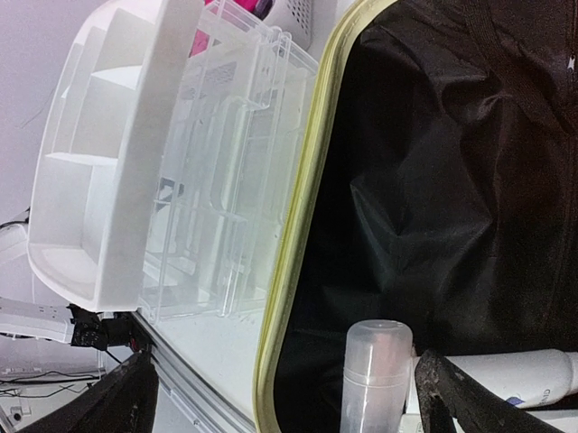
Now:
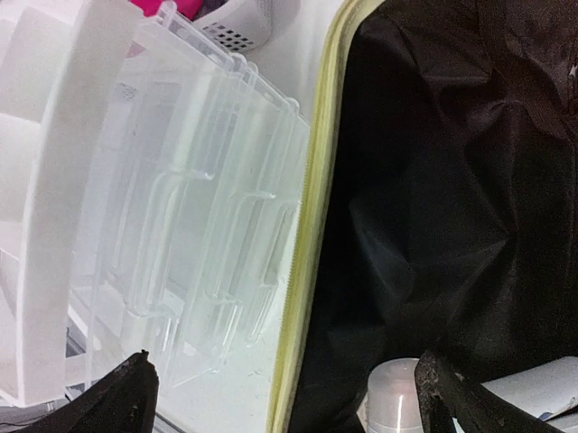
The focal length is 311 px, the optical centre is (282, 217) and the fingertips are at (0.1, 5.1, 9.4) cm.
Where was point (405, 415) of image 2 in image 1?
[375, 367]
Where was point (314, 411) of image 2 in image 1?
[306, 355]
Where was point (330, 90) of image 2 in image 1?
[325, 91]
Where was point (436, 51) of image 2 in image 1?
[433, 55]
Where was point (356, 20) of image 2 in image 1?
[353, 33]
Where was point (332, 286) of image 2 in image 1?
[327, 246]
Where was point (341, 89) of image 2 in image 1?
[338, 90]
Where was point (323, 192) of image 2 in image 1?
[313, 167]
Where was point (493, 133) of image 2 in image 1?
[486, 124]
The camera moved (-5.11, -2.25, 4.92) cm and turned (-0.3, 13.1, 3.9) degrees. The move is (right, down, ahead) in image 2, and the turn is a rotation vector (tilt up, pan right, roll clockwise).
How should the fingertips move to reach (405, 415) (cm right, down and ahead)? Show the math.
Match in image 1: (375, 367)
Lens distortion: too large to triangulate
Depth ≈ 15.6 cm
Right of the camera ≈ 7.6 cm
Down from the camera ≈ 12.3 cm
From the fingertips = (right, down, depth) - fingertips = (7.6, 12.3, 15.6) - (0.1, 5.1, 9.4) = (7.5, 7.2, 6.2) cm
Would closing now pinch that exact spot? no
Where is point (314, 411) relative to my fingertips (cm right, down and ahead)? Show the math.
Match in image 1: (306, 355)
Lens distortion: significant, but it mostly cancels in the depth
Corrected for the turn = (306, 355) rotated by (0.3, -13.1, -3.9) degrees = (244, 354)
Disparity in x = 244 - 314 = -70 px
Pixels from centre = 244 - 282 = -38 px
Depth = (focal length × move right - pixels from centre × move ahead) / disparity = (311 × (-5.11) - (-38) × 4.92) / (-70) = (-1589.21 - (-186.96)) / (-70) = -1402.25 / (-70) = 20.0 cm
Right of the camera ≈ 2.4 cm
Down from the camera ≈ 14.5 cm
From the fingertips = (right, down, depth) - fingertips = (2.4, 14.5, 20.0) - (0.1, 5.1, 9.4) = (2.3, 9.4, 10.6) cm
Would closing now pinch that exact spot? no
